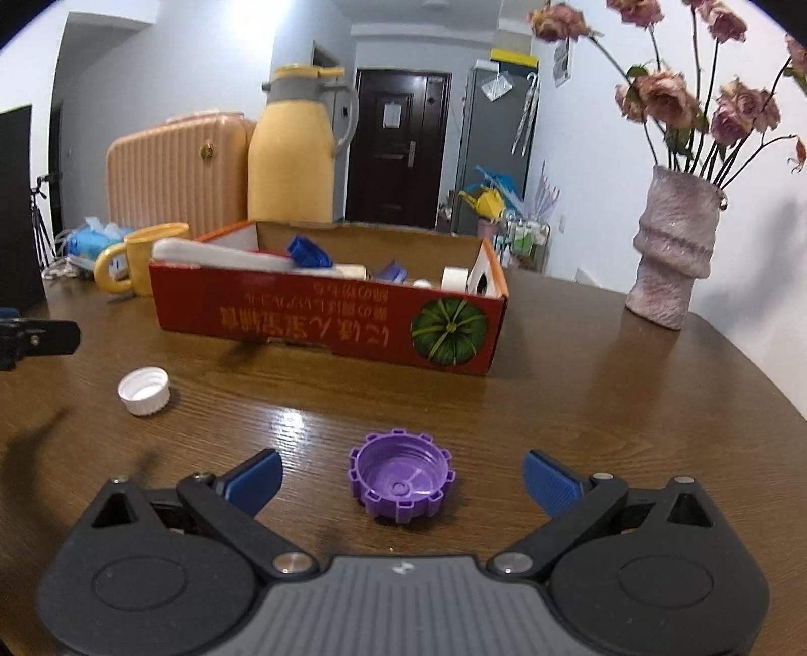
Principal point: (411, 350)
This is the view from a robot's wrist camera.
Q1. Report x, y, z in cm for the yellow mug, relative to the camera, with axes x right, y down, z forward.
A1. (-32.8, -15.1, 36.0)

